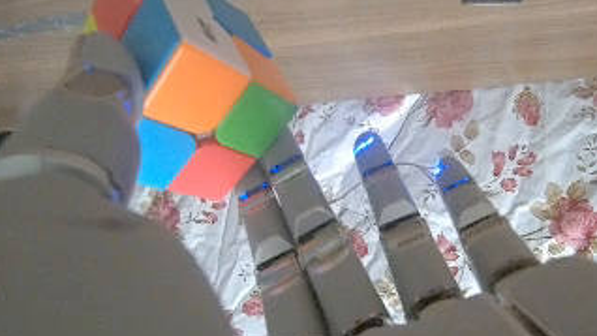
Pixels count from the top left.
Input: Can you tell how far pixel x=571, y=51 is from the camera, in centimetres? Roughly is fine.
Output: Depth: 43cm.
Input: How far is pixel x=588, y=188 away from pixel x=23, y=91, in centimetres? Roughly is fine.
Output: It's about 71cm.
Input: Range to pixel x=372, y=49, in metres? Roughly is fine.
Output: 0.45m, roughly.
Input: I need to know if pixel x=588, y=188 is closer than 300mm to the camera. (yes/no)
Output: no
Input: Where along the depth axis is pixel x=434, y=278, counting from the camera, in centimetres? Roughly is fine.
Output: About 11cm from the camera.
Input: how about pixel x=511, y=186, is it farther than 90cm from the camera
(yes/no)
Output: no
